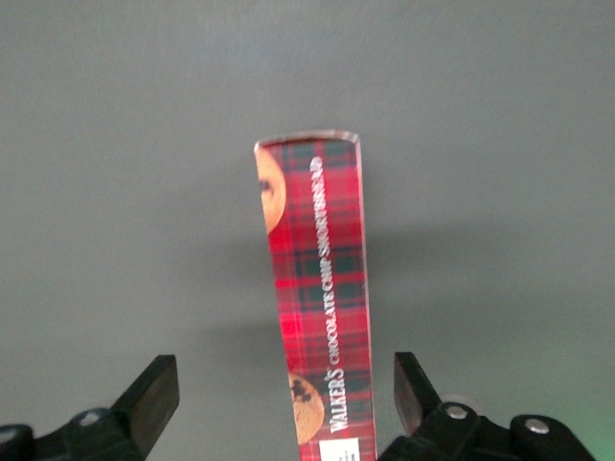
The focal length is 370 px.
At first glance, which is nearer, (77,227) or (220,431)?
(77,227)

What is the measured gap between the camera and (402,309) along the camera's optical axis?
281mm

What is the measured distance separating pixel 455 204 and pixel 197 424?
273mm

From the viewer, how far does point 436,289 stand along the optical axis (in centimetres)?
27.6

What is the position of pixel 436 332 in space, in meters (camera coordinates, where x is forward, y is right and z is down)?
(0.286, 0.097, 0.075)

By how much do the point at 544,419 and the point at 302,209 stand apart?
0.11 meters

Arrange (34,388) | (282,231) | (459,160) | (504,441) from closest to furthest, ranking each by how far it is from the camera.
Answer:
(504,441)
(282,231)
(459,160)
(34,388)

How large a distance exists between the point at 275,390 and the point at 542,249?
0.23 meters

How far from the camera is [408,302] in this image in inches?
10.98

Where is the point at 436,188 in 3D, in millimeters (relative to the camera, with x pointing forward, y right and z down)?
(254, 86, -32)

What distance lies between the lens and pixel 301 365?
0.614ft

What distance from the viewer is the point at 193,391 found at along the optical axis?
0.994 feet

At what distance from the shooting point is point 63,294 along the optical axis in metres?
0.28

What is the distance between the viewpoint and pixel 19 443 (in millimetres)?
95

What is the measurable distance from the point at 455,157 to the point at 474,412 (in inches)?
7.26

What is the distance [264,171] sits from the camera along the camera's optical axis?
0.520ft

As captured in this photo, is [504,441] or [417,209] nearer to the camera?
[504,441]

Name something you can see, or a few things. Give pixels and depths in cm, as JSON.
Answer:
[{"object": "box", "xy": [316, 287], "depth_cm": 17.4}]
